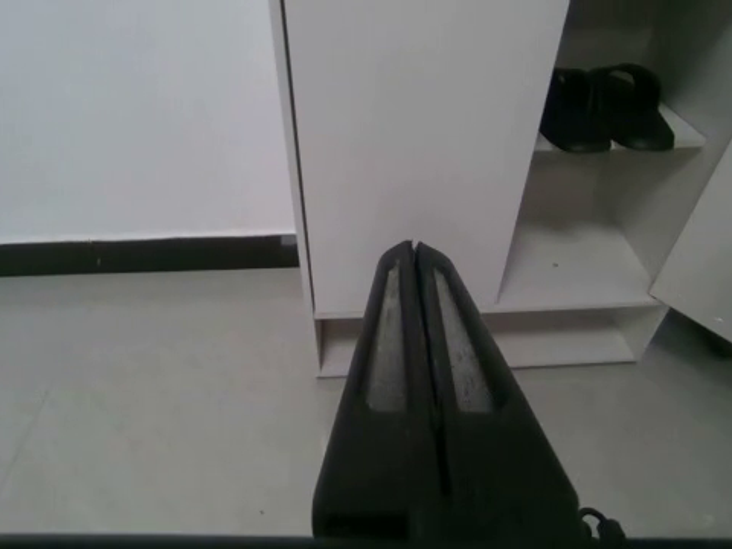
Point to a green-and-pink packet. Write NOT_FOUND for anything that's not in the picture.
NOT_FOUND
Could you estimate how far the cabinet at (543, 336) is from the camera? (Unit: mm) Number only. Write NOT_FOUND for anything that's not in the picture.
803
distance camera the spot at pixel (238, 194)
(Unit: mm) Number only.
841
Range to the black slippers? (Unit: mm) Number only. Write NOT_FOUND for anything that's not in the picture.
631
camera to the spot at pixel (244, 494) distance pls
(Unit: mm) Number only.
644
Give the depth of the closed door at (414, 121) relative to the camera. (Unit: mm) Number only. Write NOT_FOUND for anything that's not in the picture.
479
